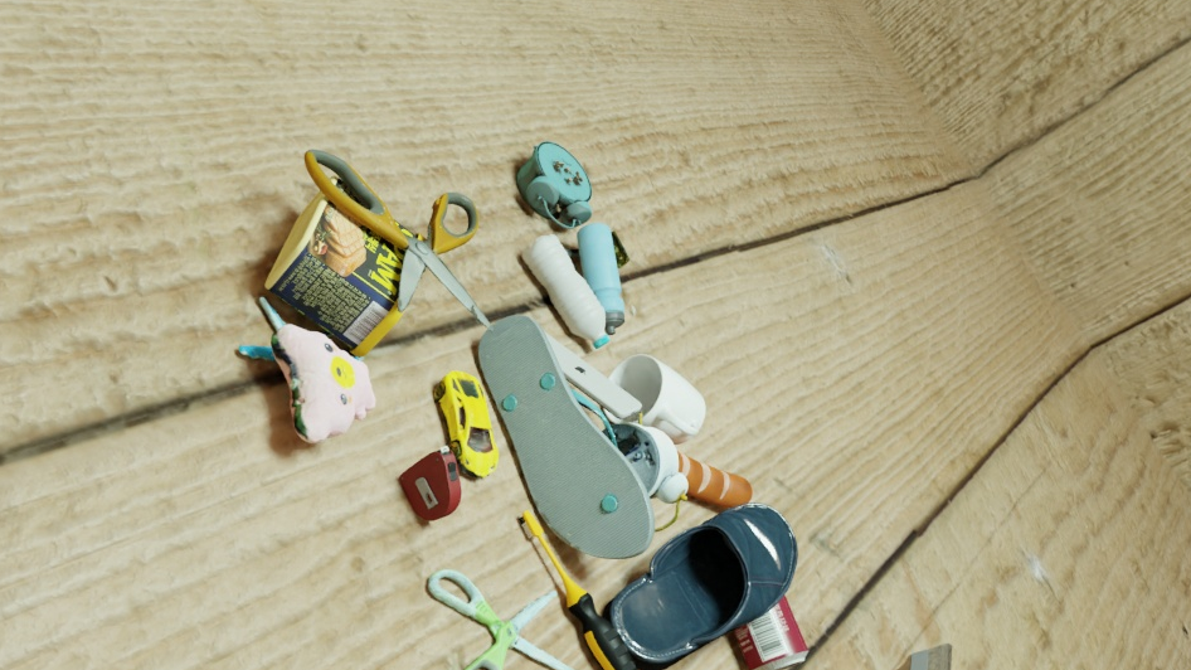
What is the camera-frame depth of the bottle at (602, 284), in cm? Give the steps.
Edges: (585, 224), (614, 332)
Real size across the line of sight: about 12.7 cm
Apparent size = sqrt((614 - 585)^2 + (332 - 224)^2) = 112 px
Focal length: about 1160 px
Depth = focal length * real size / apparent size = 1160 * 12.7 / 112 = 131.5 cm
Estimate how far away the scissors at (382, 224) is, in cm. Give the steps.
Edges: (306, 153), (489, 323)
Real size across the line of sight: about 22.4 cm
Apparent size = sqrt((489 - 306)^2 + (323 - 153)^2) = 250 px
Depth = focal length * real size / apparent size = 1160 * 22.4 / 250 = 103.9 cm
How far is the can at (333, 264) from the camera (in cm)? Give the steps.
Edges: (288, 236), (399, 318)
Real size across the line of sight: about 12.2 cm
Apparent size = sqrt((399 - 288)^2 + (318 - 236)^2) = 138 px
Depth = focal length * real size / apparent size = 1160 * 12.2 / 138 = 102.6 cm
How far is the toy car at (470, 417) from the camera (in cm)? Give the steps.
Edges: (453, 370), (484, 477)
Real size across the line of sight: about 10.3 cm
Apparent size = sqrt((484 - 453)^2 + (477 - 370)^2) = 111 px
Depth = focal length * real size / apparent size = 1160 * 10.3 / 111 = 107.6 cm
